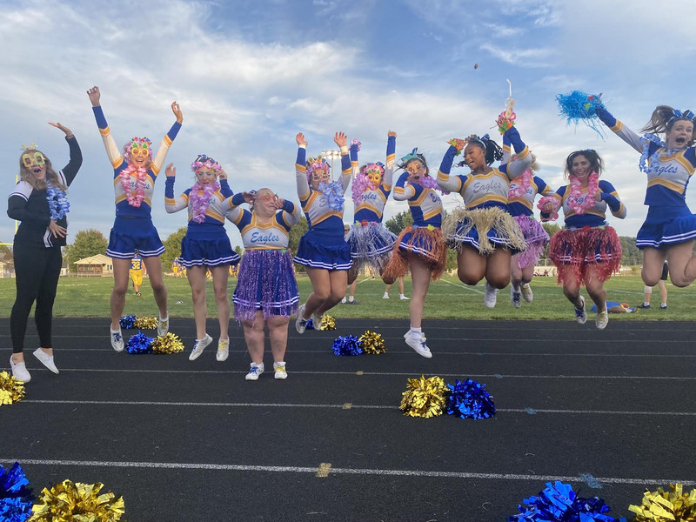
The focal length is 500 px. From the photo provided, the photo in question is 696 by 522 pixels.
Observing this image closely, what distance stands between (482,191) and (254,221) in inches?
91.3

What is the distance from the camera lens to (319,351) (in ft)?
22.8

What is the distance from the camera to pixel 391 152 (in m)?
5.84

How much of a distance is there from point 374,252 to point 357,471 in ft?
12.5

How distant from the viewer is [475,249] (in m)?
4.94

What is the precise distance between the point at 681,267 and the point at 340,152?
3.73m

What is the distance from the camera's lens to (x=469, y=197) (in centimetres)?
518

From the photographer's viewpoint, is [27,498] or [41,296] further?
[41,296]

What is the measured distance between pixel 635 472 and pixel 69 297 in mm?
20242

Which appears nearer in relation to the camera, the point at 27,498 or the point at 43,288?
the point at 27,498

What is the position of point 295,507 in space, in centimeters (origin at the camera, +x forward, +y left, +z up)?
(241, 25, -118)

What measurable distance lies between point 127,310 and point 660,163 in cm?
1285

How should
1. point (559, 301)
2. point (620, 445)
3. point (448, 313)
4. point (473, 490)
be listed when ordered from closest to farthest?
1. point (473, 490)
2. point (620, 445)
3. point (448, 313)
4. point (559, 301)

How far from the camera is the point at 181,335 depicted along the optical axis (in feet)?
29.0

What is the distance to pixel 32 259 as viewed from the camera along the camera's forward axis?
4.86 meters

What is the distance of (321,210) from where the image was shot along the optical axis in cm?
559

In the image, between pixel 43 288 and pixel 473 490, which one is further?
pixel 43 288

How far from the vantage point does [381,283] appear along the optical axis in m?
27.8

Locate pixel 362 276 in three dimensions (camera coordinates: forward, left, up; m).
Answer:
(36.97, -1.06, -1.12)

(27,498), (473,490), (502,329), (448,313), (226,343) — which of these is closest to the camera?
(27,498)

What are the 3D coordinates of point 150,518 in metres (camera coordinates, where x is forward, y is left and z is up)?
(2.32, 0.91, -1.19)

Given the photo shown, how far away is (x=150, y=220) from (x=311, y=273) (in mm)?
2164

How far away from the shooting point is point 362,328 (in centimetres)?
972
